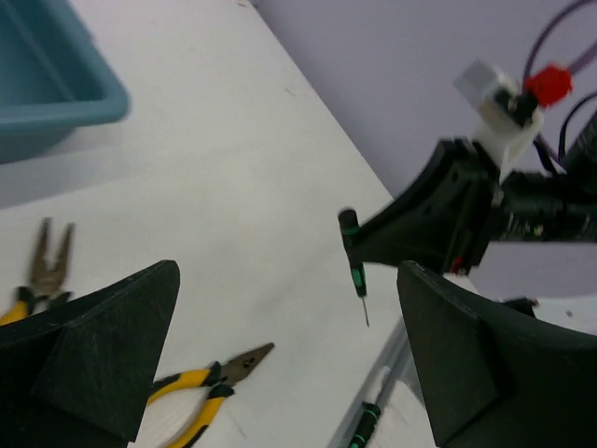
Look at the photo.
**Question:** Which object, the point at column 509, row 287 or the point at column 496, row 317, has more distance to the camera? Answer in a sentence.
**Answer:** The point at column 509, row 287 is farther.

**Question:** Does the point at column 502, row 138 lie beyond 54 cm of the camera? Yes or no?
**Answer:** No.

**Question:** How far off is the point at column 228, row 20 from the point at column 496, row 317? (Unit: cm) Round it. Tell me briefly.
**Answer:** 77 cm or so.

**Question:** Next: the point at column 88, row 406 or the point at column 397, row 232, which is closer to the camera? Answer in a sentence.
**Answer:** The point at column 88, row 406 is closest.

